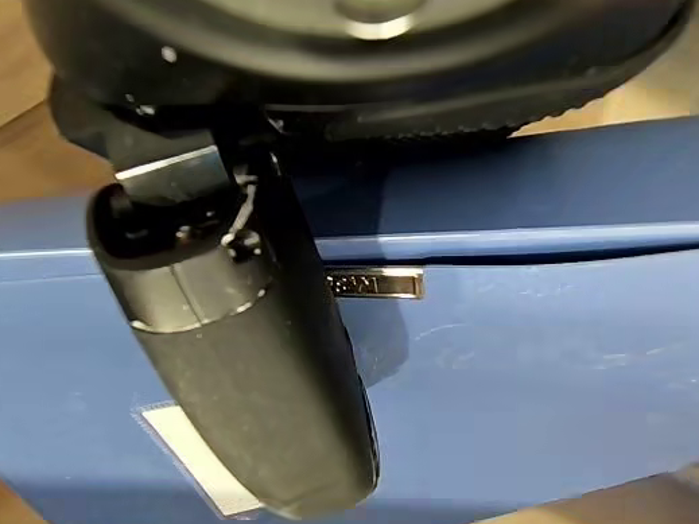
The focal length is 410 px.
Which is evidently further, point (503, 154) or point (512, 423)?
point (512, 423)

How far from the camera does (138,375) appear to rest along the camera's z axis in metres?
0.113

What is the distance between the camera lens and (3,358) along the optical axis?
112 millimetres

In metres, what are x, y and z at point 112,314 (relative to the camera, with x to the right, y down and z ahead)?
(-0.059, 0.013, 0.101)

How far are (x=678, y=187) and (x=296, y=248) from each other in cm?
8.9

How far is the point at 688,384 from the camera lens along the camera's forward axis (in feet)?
0.395

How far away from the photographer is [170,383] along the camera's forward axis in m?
0.061

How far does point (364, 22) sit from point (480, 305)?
7.1 cm

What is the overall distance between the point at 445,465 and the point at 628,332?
8.0 cm

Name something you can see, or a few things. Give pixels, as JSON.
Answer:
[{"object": "blue cover", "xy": [560, 384]}]

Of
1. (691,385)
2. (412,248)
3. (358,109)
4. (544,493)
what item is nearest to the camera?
(358,109)

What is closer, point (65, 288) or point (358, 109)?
point (358, 109)

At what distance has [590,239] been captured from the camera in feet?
0.287

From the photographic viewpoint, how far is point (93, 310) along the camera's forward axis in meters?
0.100

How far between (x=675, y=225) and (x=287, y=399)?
86mm

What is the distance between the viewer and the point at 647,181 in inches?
3.74

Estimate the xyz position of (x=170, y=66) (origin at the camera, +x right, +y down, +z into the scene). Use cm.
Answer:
(-2.1, -2.3, 4.9)

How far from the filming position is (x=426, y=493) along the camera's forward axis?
6.31 inches
